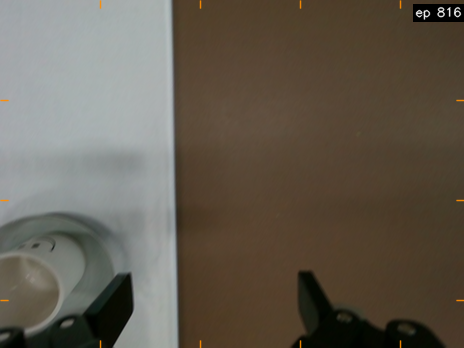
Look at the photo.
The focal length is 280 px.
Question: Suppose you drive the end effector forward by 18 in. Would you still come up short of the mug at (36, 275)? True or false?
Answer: False

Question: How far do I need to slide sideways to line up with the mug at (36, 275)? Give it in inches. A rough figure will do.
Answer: 11 in left

